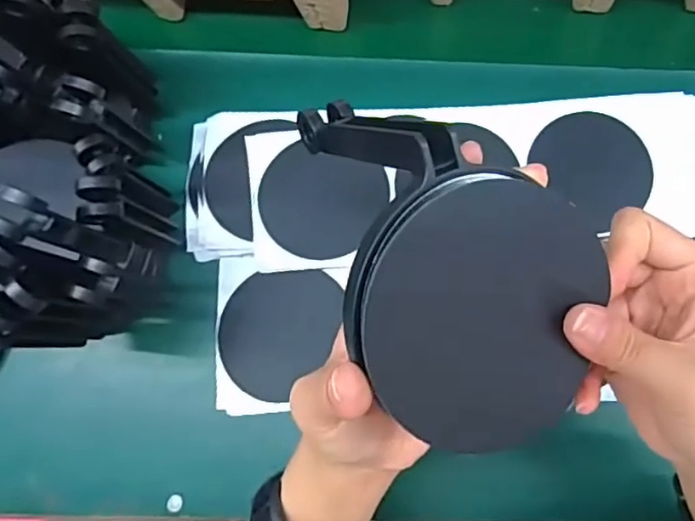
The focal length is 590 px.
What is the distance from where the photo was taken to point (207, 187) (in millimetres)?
470

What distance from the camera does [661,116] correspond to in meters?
0.431

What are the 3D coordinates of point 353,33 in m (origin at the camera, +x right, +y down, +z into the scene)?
(0.008, -0.217, 0.546)

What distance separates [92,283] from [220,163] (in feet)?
0.446

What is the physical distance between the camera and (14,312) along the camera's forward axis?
33.5 cm

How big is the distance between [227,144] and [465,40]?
236mm

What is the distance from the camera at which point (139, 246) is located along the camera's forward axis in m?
0.441

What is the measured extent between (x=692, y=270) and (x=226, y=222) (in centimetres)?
33.1

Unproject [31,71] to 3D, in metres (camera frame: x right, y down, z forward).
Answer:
(-0.207, -0.133, 0.441)

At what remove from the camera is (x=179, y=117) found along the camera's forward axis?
1.664ft

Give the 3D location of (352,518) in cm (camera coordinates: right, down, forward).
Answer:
(0.7, 12.4, 31.3)

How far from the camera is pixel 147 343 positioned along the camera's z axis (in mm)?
490

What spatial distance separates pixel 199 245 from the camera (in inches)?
18.38

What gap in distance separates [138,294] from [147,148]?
0.388ft

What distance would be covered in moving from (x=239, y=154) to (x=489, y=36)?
249 millimetres

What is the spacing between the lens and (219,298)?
46.0cm

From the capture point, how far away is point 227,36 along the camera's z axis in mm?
543
